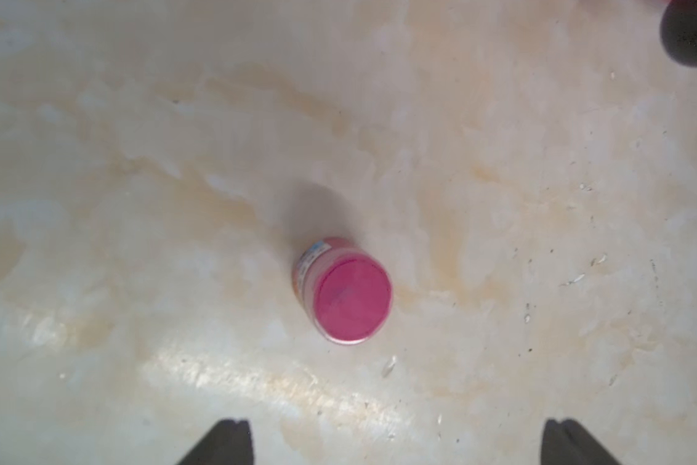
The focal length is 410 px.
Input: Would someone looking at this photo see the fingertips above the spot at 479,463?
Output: yes
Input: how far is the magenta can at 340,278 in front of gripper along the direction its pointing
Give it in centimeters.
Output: about 5.9 cm
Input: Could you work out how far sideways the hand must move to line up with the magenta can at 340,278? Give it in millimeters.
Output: left by 15 mm
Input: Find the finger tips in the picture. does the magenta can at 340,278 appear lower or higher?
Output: higher
